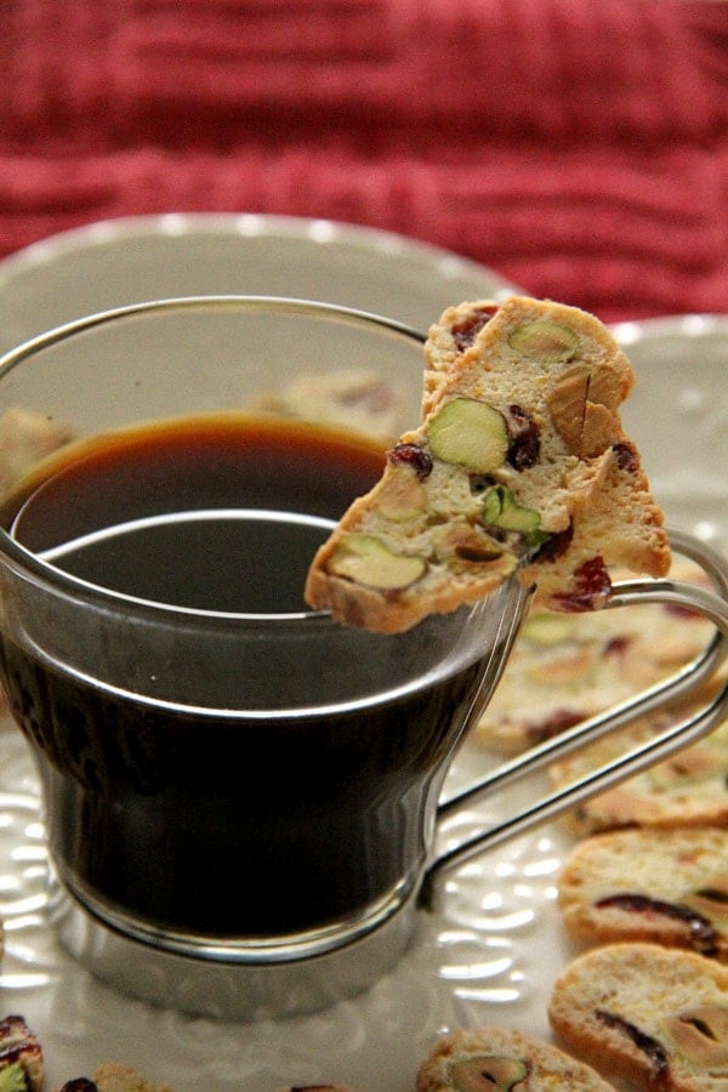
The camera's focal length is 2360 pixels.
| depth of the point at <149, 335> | 30.7 cm |
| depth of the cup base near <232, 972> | 29.6 cm |
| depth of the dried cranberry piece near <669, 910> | 30.8 cm |
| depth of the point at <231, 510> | 30.0 cm |
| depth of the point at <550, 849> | 32.2 cm |
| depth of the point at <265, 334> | 31.4 cm |
